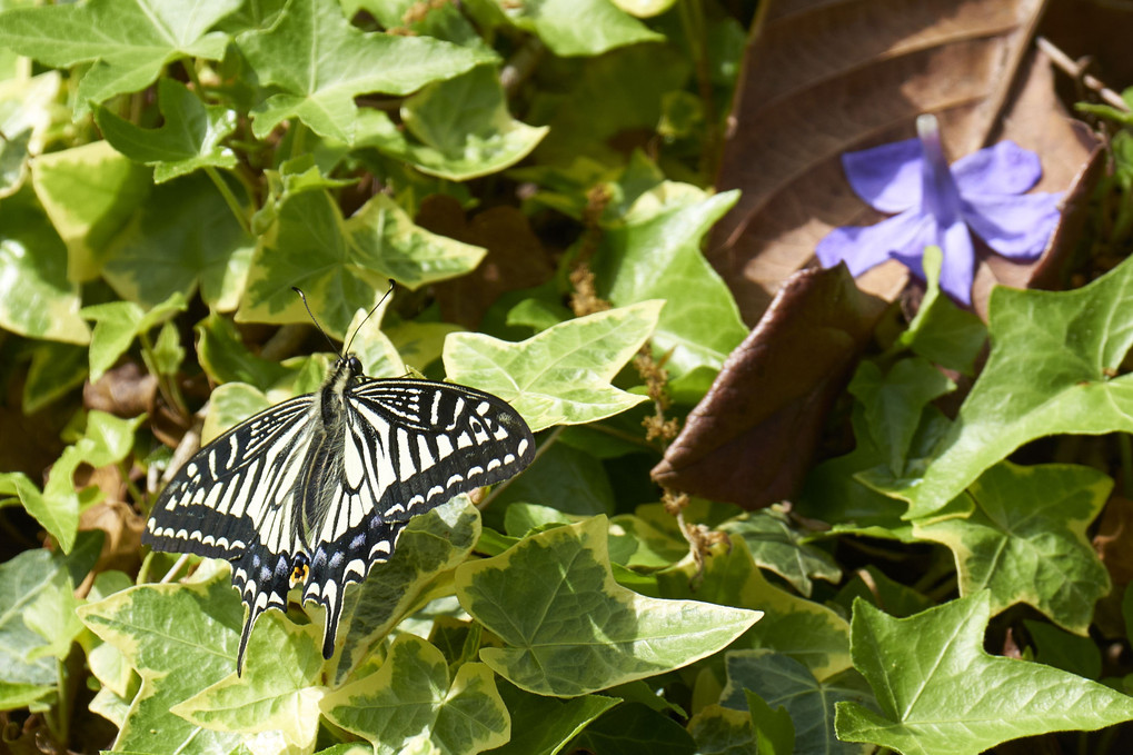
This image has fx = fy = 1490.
Question: Tell me how wide the purple flower at (944,207) is. Reply in plain English.
Answer: Maybe 5.1 cm.

Question: Tell me the distance between the camera and the green ivy leaf at (583,617). Reply in plain English.
Answer: It's about 24.8 cm away.

